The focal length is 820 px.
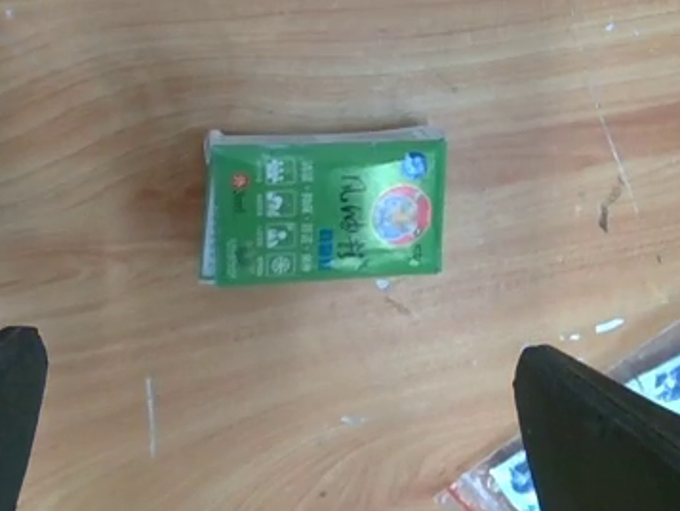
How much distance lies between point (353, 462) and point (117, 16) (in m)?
0.135

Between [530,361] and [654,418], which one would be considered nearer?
[654,418]

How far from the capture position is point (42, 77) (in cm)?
18.8

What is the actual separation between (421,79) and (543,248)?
0.194ft

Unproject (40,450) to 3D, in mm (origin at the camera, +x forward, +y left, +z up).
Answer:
(211, 79, -51)

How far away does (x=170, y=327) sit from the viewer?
211 millimetres

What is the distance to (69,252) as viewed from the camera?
200 millimetres

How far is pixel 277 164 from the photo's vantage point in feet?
0.614

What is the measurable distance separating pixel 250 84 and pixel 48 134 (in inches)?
1.97

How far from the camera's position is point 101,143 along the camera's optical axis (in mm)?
195

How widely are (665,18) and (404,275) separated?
0.323ft

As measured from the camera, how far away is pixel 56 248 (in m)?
0.199

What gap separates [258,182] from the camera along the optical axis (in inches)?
7.37

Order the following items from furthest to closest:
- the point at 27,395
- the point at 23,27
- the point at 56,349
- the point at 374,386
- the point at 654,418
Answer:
the point at 374,386, the point at 56,349, the point at 23,27, the point at 27,395, the point at 654,418

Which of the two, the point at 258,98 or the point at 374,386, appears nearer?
the point at 258,98

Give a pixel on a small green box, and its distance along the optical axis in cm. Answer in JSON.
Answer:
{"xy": [326, 206], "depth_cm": 19.2}

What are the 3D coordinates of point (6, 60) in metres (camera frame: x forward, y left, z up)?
(0.185, 0.077, 0.045)

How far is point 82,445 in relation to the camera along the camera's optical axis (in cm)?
21.3
